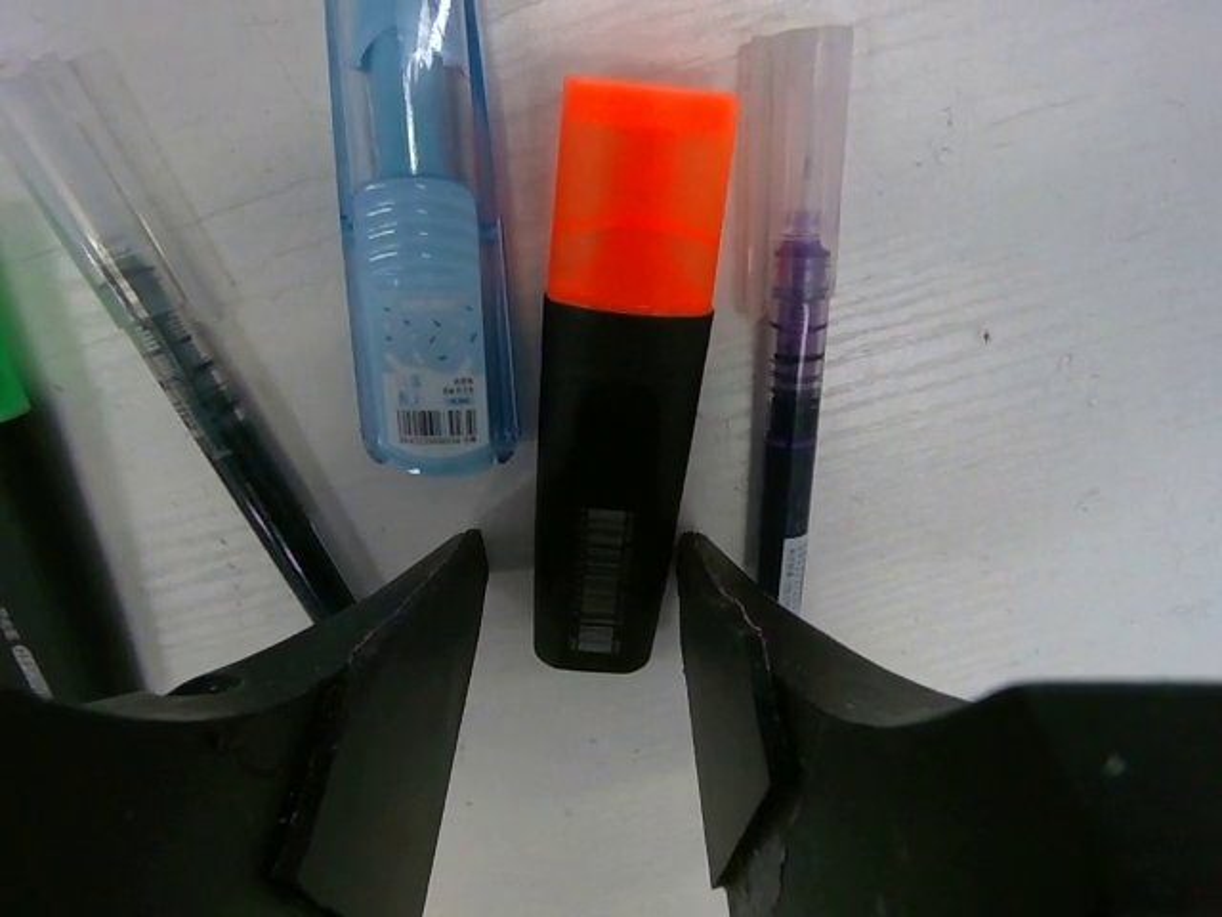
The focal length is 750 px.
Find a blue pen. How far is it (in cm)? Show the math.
Position in the image: (409, 94)
Opposite edges: (345, 242), (501, 227)
Span in pixels = sqrt((501 - 345)^2 + (242 - 227)^2) = 157 px
True span: about 2.4 cm
Distance from the camera = focal length * true span / span in pixels = 750 * 2.4 / 157 = 11.5 cm
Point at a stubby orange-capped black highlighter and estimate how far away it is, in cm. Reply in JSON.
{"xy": [646, 151], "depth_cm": 10.6}
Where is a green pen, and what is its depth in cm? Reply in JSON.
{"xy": [65, 650], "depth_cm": 14.3}
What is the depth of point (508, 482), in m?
0.143
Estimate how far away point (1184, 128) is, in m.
0.119
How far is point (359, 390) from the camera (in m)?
0.125
